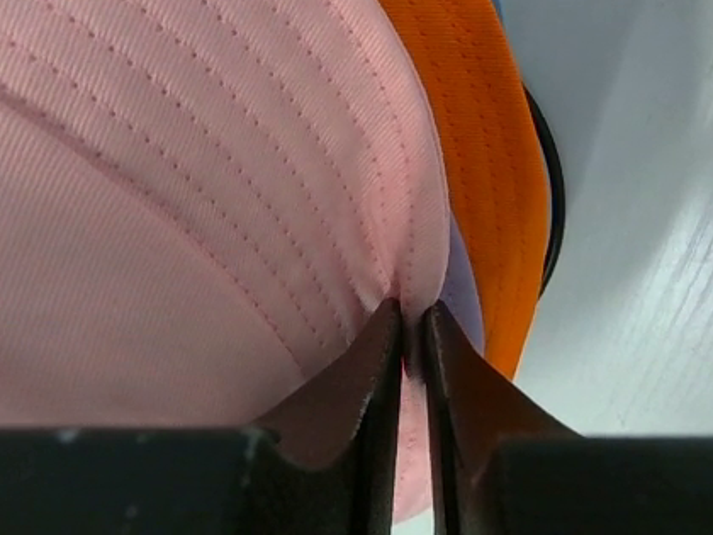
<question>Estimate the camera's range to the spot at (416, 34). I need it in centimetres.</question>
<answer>14.5 cm</answer>
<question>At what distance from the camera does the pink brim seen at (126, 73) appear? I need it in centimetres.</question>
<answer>13.1 cm</answer>
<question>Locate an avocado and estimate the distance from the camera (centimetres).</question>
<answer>not found</answer>
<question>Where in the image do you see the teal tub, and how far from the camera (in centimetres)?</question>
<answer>no teal tub in view</answer>
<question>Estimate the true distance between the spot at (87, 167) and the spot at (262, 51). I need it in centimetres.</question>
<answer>4.0 cm</answer>
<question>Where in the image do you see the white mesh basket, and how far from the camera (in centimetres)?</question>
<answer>not in frame</answer>
